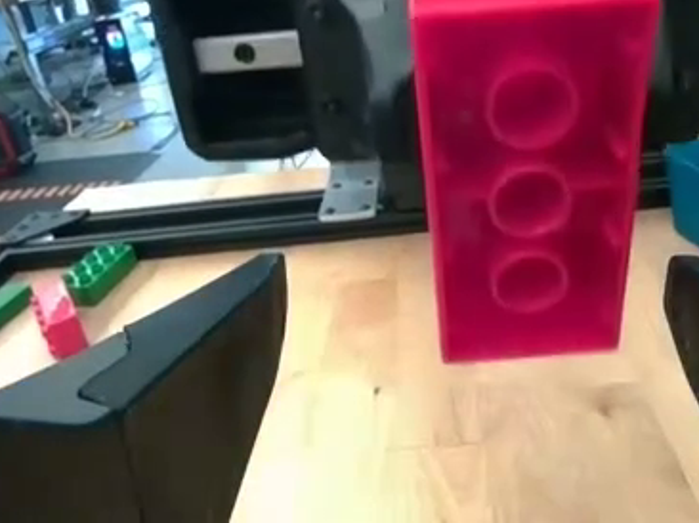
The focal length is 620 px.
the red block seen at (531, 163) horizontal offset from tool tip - Right 0.5 cm
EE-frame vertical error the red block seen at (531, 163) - Up 2.9 cm
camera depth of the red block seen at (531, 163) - 8.5 cm
